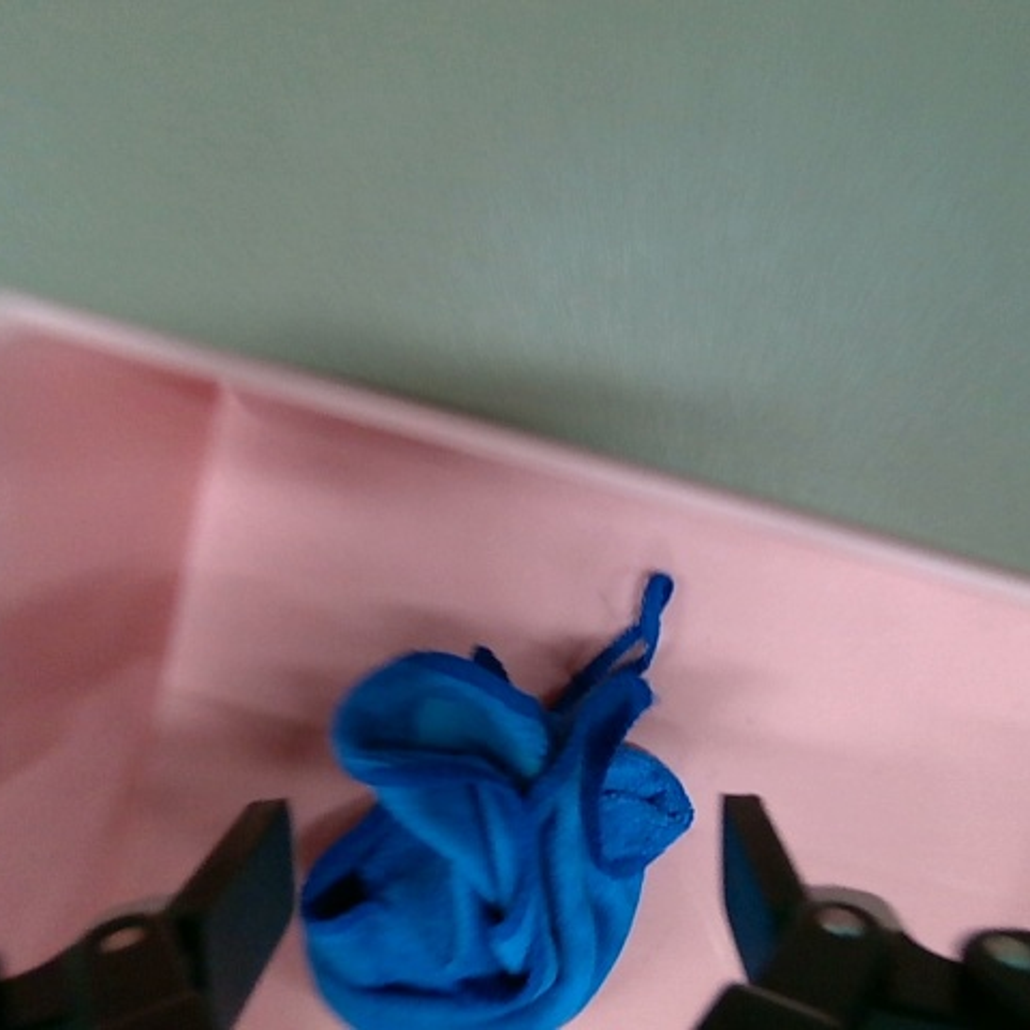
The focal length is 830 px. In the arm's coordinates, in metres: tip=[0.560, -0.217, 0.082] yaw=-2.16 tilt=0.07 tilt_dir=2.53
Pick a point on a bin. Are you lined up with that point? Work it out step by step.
Bin: at (902, 644)
Going straight down, the gripper lands at: (514, 739)
Offset right in the image ≈ 0.113 m
Offset up in the image ≈ 0.005 m
Image right, in the arm's axes = (cos(yaw), sin(yaw)) = (cos(-2.16), sin(-2.16)) = (-0.556, -0.831)
Image up, in the arm's axes = (-sin(yaw), cos(yaw)) = (0.831, -0.556)
Move = offset right × image right + offset up × image up = 0.113 × (-0.556, -0.831) + 0.005 × (0.831, -0.556) = (-0.059, -0.097) m
New position = tip + move = (0.560, -0.217) + (-0.059, -0.097) = (0.501, -0.314) m
Distance to move = √((-0.059)² + (-0.097)²) = 0.114 m
Lined up (within 0.02 m)? 0.114 ≥ 0.02, so no
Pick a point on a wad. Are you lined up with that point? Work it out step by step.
Wad: at (496, 833)
Going straight down, the gripper lands at: (514, 739)
Offset right in the image ≈ -0.005 m
Offset up in the image ≈ -0.024 m
Image right, in the arm's axes = (cos(yaw), sin(yaw)) = (cos(-2.16), sin(-2.16)) = (-0.556, -0.831)
Image up, in the arm's axes = (-sin(yaw), cos(yaw)) = (0.831, -0.556)
Move = offset right × image right + offset up × image up = -0.005 × (-0.556, -0.831) + (-0.024) × (0.831, -0.556) = (-0.017, 0.017) m
New position = tip + move = (0.560, -0.217) + (-0.017, 0.017) = (0.543, -0.200) m
Distance to move = √((-0.017)² + 0.017²) = 0.024 m
Lined up (within 0.02 m)? 0.024 ≥ 0.02, so no
